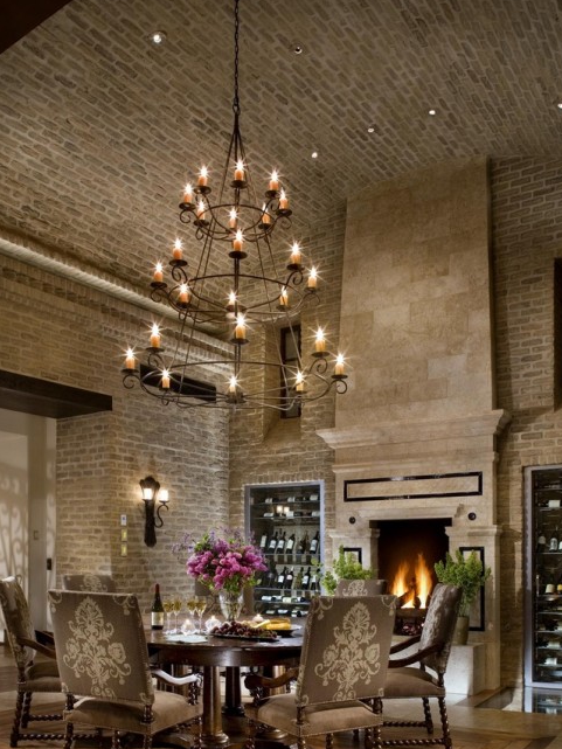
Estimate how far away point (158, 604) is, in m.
5.156
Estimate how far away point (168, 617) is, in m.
5.035
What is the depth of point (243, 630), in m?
4.688
